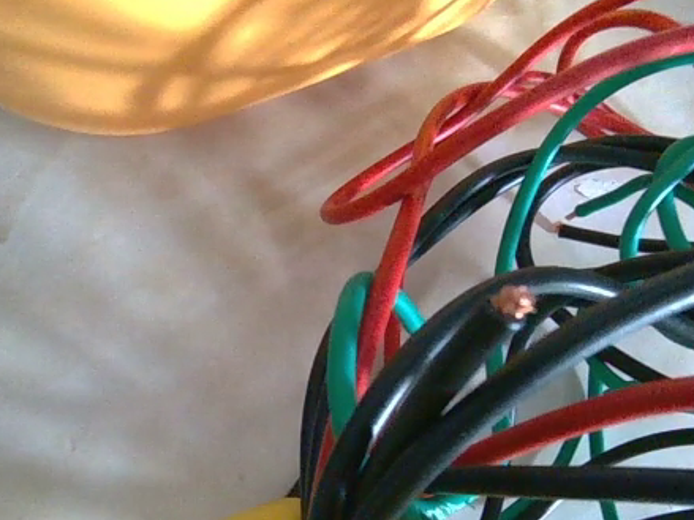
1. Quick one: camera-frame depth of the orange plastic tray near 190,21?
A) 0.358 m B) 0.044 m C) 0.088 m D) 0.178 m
C
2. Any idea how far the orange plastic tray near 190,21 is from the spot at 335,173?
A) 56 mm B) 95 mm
A
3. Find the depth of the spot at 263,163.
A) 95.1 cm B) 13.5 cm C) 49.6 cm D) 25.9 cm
B
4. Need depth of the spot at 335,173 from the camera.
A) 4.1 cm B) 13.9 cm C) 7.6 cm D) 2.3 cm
B
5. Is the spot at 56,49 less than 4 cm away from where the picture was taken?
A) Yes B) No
B
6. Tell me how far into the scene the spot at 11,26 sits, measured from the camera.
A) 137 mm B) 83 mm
B
